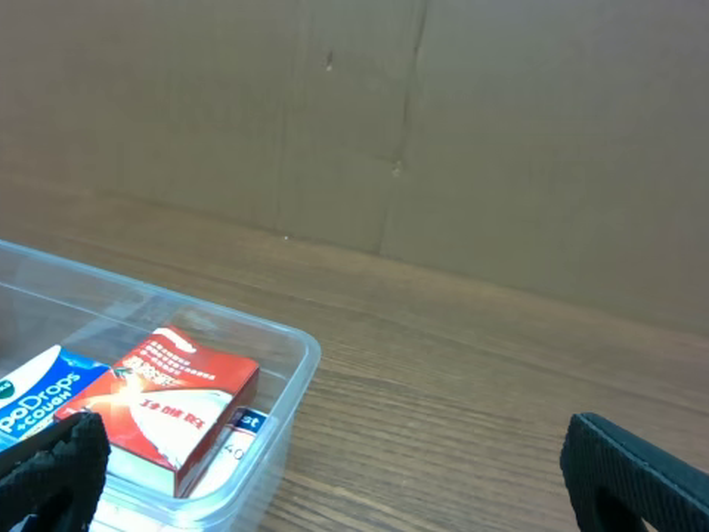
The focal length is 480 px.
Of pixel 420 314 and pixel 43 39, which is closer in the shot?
pixel 420 314

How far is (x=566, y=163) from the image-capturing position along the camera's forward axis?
554 millimetres

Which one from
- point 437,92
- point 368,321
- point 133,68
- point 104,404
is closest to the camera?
point 104,404

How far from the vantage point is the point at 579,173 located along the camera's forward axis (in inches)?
21.88

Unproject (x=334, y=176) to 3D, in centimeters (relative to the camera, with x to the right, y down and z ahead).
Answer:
(-2.7, -11.6, 62.4)

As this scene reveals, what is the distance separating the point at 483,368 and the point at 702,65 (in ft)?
1.221

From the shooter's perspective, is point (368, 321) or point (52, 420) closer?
point (52, 420)

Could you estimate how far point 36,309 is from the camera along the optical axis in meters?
0.335

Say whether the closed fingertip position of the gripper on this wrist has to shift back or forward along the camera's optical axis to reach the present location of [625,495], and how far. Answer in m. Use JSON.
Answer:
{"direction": "back", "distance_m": 0.018}

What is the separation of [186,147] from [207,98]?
3.00 inches

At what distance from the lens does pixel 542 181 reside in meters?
0.568

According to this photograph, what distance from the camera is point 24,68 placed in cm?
66.4

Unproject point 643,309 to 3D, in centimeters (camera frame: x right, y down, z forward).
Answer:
(35.0, 5.3, 59.9)

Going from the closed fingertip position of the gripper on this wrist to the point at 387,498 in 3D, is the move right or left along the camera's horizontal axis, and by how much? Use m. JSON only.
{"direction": "right", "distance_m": 0.026}

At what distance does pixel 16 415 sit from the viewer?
0.877ft

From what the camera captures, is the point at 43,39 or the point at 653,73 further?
the point at 43,39

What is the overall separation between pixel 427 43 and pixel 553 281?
1.063 feet

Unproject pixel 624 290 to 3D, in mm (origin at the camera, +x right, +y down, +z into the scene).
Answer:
(325, 30, 596)

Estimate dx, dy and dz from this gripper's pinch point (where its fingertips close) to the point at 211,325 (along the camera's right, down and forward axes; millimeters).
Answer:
(-85, 3, 204)

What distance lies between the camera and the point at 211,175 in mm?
663

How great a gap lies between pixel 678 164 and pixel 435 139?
0.851 ft

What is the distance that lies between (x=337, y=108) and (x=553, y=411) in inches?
16.06

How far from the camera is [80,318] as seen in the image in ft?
1.074

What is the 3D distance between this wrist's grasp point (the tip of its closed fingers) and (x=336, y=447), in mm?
262

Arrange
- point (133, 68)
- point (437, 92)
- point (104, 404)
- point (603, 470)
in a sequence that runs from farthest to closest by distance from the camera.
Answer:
1. point (133, 68)
2. point (437, 92)
3. point (104, 404)
4. point (603, 470)

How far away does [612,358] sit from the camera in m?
0.505

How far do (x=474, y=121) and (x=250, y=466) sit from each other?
1.559ft
